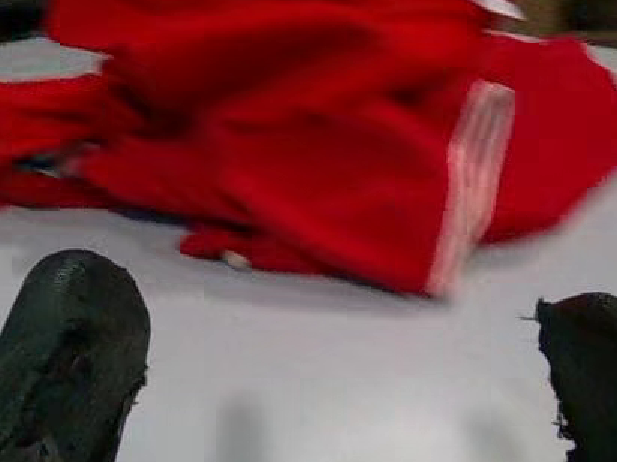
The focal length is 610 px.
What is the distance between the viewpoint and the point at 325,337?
10.57 inches

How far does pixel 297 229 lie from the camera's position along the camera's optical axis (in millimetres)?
297

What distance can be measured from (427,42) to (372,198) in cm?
8.9

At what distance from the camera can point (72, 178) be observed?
1.162 ft

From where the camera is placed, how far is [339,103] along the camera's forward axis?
12.09 inches

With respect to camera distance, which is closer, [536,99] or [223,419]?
[223,419]

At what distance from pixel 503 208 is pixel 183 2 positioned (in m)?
0.195

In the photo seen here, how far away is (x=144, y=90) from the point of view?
0.312 meters

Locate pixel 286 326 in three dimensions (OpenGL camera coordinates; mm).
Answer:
(-10, -43, -275)

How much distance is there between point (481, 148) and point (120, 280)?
272mm

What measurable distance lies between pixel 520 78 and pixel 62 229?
295 millimetres

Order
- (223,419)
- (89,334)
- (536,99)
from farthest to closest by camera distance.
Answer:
(536,99), (223,419), (89,334)

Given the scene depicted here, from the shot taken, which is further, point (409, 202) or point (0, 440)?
point (409, 202)

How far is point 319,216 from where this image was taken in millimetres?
302

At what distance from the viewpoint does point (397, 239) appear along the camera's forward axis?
292mm

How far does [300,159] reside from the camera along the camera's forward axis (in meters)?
0.310

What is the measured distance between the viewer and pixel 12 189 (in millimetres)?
363

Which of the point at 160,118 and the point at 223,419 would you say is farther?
the point at 160,118

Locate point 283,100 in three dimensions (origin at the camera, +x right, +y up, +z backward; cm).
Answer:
(-1.3, 6.6, -31.2)

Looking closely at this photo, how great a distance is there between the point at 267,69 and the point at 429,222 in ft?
0.364

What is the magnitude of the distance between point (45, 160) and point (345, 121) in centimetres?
17.4

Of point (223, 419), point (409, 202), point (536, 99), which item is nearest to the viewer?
point (223, 419)

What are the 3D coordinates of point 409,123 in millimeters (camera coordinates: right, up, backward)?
(50, 53, -305)
